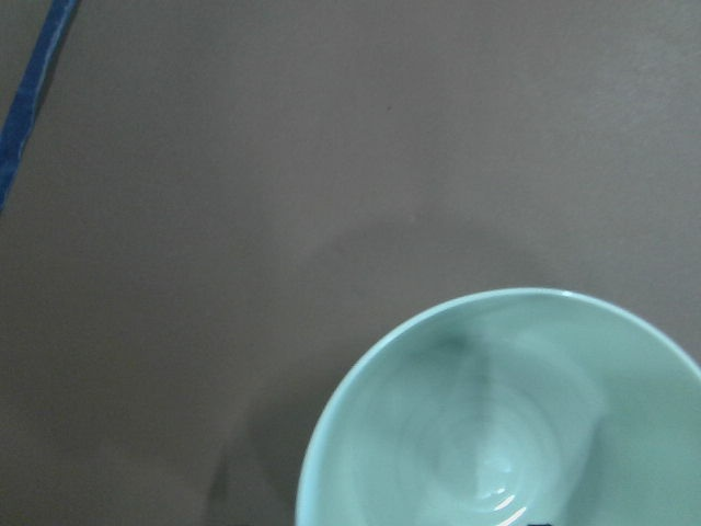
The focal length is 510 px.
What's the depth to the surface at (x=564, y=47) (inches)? 7.2
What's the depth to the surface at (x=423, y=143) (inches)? 7.0
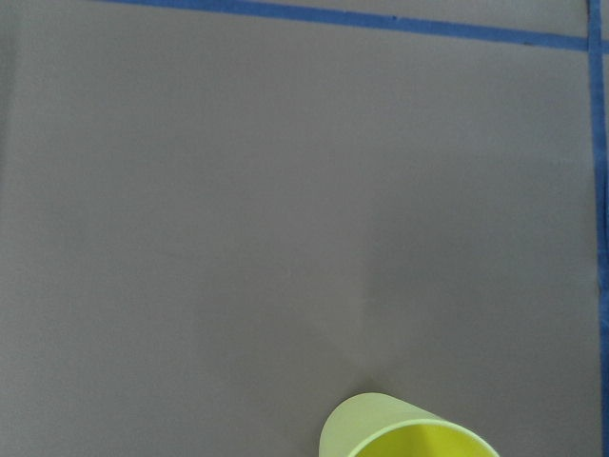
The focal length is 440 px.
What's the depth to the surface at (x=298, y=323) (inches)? 9.8
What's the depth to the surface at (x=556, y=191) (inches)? 10.7
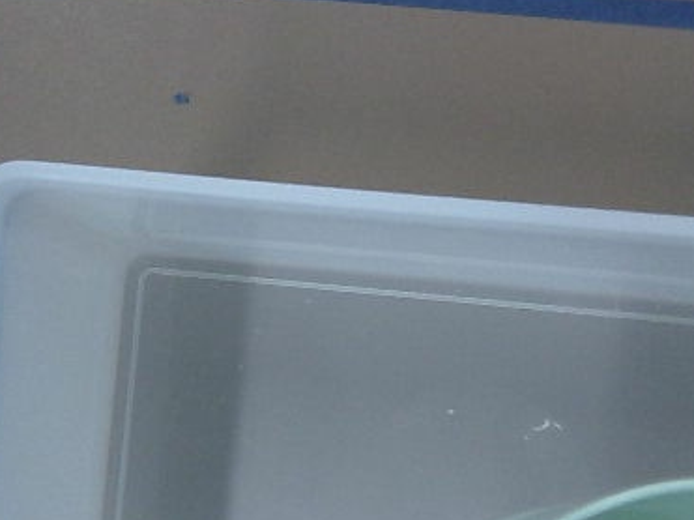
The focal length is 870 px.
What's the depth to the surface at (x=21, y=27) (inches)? 12.4
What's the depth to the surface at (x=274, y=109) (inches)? 12.2
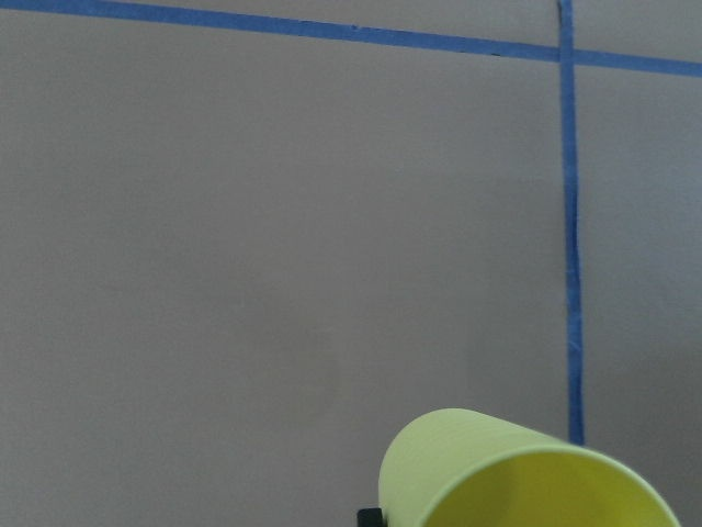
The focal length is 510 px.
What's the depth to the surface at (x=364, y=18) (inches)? 11.8
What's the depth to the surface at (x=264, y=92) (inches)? 11.3
